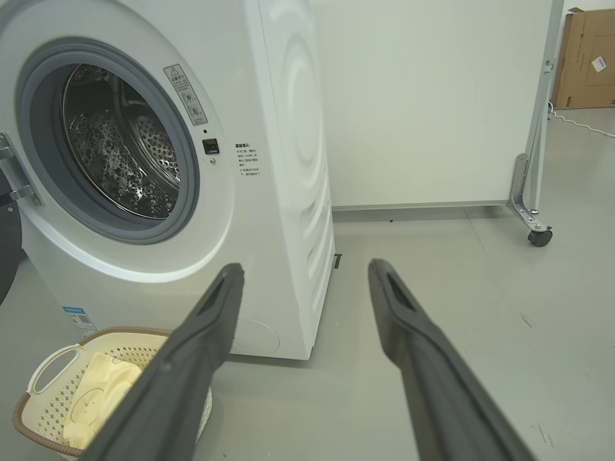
1. What's the additional depth of the spot at pixel (277, 310) compared with the spot at pixel (252, 193)? (Unit: centimeters)
11.5 centimeters.
2. Quick one: the spot at pixel (344, 51) or the spot at pixel (307, 425), which is farther out from the camera?
The spot at pixel (344, 51).
3. Depth of the spot at pixel (457, 382) from the viewer? (Unit: centimeters)
7.7 centimeters.
